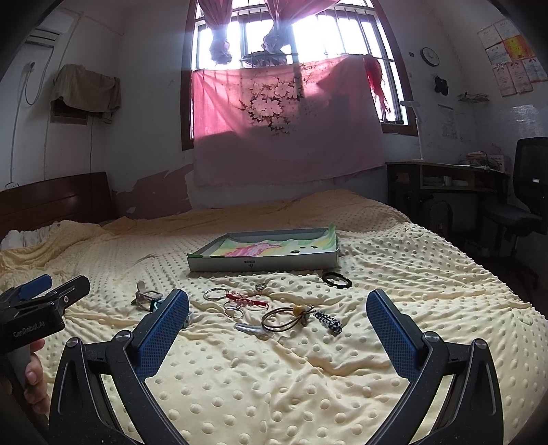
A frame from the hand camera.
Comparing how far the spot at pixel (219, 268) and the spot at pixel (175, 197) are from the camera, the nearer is the spot at pixel (219, 268).
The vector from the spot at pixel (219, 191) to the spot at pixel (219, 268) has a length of 107 centimetres.
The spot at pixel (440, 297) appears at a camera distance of 23 centimetres.
